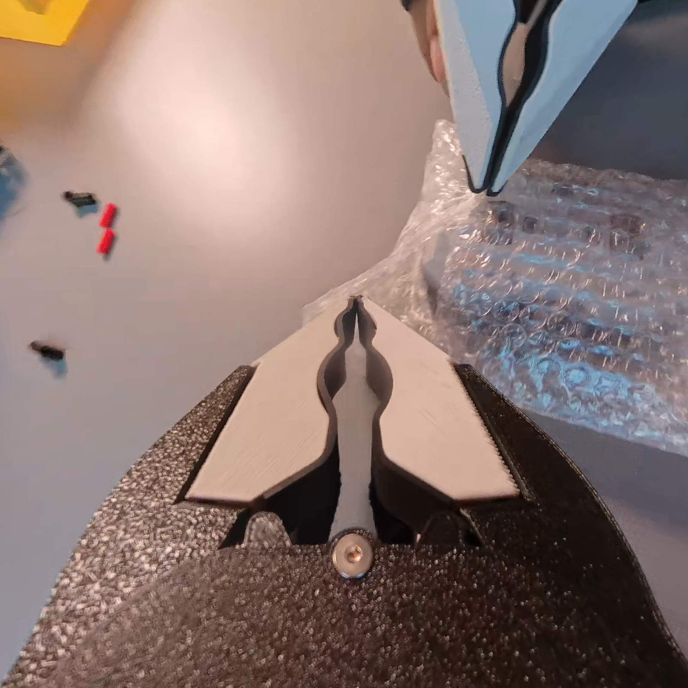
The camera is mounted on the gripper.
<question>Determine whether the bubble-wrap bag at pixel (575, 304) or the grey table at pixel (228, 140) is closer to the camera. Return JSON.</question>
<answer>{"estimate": "bubble-wrap bag"}</answer>
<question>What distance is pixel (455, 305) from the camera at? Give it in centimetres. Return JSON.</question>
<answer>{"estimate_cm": 13.9}</answer>
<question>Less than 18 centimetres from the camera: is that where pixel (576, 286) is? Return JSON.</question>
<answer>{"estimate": true}</answer>
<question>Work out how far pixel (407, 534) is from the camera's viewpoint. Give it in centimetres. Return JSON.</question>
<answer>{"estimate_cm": 15.4}</answer>
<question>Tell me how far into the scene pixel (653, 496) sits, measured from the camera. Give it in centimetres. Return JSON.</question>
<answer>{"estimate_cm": 14.1}</answer>
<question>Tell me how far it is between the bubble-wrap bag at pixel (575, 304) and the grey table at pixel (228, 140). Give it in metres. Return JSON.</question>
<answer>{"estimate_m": 0.216}</answer>
